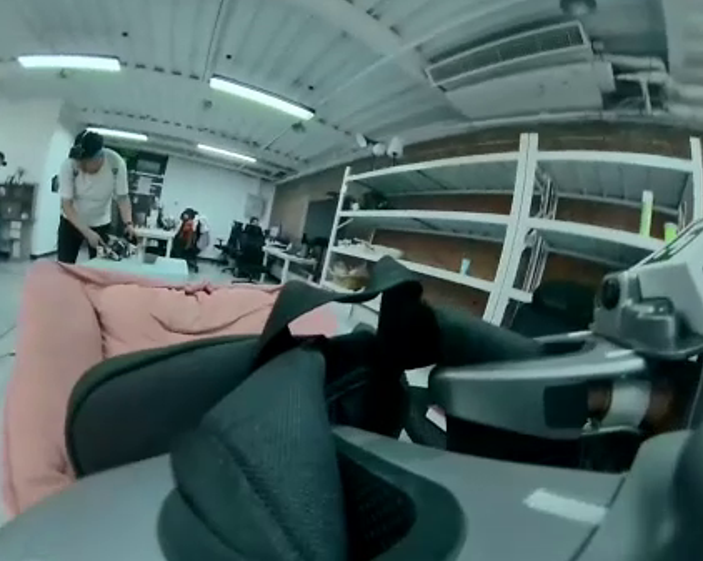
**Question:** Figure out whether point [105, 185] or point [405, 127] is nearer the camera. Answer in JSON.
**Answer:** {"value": "point [105, 185]"}

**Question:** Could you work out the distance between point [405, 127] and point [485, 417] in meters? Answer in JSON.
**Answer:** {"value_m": 3.91}

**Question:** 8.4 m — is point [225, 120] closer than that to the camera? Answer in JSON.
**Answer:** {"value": true}

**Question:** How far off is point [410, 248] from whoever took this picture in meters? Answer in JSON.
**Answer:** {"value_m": 2.90}

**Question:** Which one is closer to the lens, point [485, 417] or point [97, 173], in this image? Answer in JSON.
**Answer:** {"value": "point [485, 417]"}

